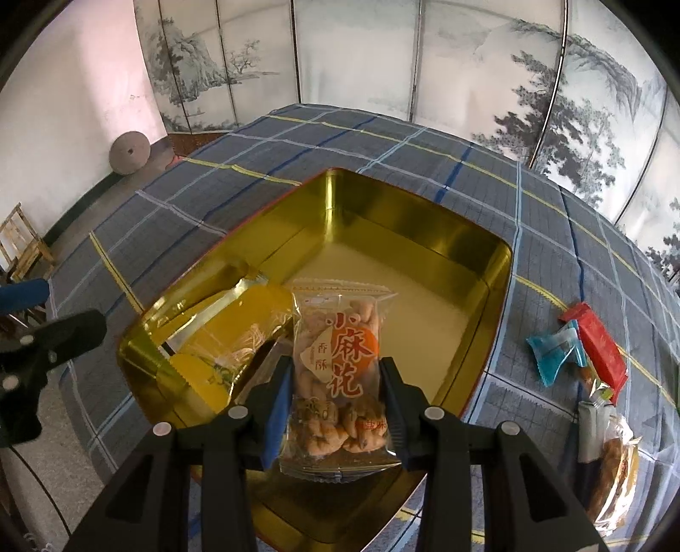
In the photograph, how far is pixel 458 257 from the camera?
8.14 inches

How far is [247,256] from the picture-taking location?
0.194 metres

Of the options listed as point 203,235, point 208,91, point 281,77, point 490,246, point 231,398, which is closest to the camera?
point 231,398

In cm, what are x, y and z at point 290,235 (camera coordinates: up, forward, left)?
(5.3, 22.7, 3.9)

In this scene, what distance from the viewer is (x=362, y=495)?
11.8 cm

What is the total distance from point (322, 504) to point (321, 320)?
0.110 meters

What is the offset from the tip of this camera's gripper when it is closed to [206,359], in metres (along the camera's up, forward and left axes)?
(-0.004, 0.014, 0.080)

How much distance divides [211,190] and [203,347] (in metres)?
0.242

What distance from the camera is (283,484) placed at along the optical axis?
0.122 m

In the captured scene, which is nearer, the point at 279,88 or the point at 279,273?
the point at 279,273

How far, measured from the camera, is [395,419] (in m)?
0.083

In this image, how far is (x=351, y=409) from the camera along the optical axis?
0.097 m

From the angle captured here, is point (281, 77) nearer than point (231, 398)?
No

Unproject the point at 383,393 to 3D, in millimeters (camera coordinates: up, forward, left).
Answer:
(-40, 100, -20)

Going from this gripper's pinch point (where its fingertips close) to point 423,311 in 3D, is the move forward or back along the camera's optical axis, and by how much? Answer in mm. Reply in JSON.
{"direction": "forward", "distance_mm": 61}

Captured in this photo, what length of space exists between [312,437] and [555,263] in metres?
0.309

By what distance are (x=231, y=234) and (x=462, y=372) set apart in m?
0.180

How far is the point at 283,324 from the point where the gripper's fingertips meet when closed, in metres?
0.052

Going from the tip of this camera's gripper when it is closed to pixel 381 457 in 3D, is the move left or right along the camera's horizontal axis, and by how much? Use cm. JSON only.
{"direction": "right", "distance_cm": 1.8}

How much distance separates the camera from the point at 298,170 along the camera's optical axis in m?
0.314

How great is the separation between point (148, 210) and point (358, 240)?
296 mm

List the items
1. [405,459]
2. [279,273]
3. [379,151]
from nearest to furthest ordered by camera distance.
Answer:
[405,459], [279,273], [379,151]

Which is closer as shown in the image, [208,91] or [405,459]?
[405,459]

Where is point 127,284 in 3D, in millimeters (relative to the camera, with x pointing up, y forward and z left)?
(10, 210, 217)

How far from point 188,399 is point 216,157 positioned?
383mm

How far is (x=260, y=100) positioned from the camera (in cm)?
101.1

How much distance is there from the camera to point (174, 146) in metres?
1.595
